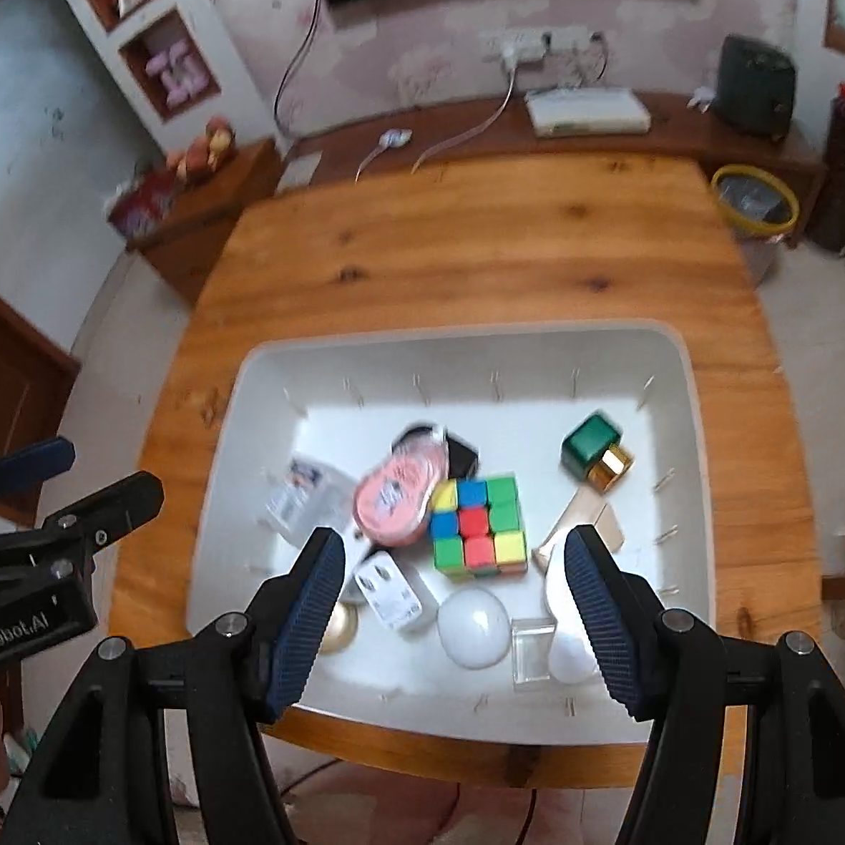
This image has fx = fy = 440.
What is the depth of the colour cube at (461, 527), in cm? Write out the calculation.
Physical span ≈ 5.5 cm
Edges: (429, 530), (522, 524)
Span in pixels = √((522 - 429)² + (530 - 524)²) = 93 px
Distance = focal length · physical span / span in pixels = 440 · 5.5 / 93 = 26.0 cm
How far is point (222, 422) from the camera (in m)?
0.396
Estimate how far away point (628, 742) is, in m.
0.158
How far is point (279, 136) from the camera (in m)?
1.196
